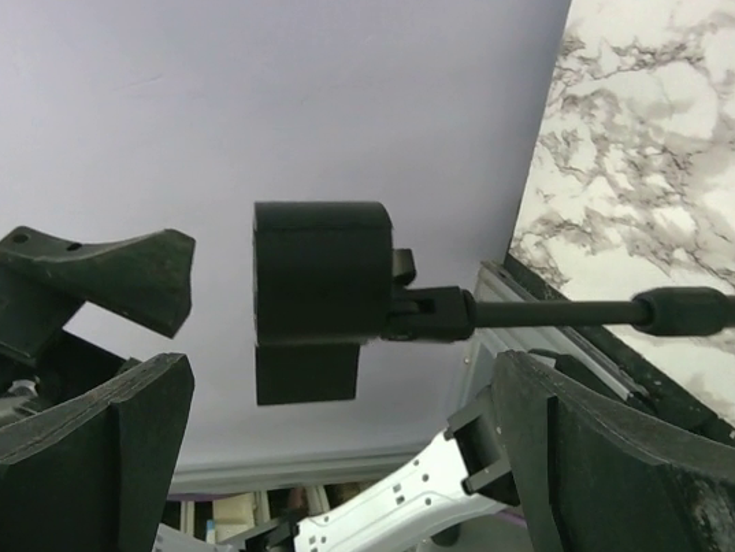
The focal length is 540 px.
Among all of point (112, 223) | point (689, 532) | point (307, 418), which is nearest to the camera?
point (689, 532)

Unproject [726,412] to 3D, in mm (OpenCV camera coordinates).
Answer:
(248, 95, 367)

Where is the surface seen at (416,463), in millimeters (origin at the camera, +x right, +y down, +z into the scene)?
(41, 157, 445)

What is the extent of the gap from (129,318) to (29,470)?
0.21 meters

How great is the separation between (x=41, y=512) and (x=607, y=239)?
19.20 inches

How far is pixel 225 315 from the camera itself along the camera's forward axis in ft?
2.10

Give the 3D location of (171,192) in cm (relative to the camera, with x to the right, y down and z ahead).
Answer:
(-20.6, -8.8, 56.5)

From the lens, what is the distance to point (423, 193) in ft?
2.08

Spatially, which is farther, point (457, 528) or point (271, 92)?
point (457, 528)

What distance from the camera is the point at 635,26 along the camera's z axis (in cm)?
45.5

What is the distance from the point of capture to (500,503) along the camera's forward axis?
40.9 centimetres

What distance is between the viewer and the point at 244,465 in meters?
0.70

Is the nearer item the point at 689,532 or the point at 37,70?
the point at 689,532

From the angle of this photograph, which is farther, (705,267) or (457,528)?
(457,528)

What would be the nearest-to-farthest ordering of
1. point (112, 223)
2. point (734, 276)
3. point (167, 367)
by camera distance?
point (167, 367) < point (734, 276) < point (112, 223)

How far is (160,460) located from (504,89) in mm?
574

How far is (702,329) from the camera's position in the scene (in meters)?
0.25

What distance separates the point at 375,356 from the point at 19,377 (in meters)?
0.49

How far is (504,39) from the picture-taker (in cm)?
57.8

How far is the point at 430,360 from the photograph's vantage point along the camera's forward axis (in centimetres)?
73.8

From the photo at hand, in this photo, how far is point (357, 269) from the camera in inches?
6.28

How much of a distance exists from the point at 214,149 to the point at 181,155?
0.110 ft

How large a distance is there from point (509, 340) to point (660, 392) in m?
0.22
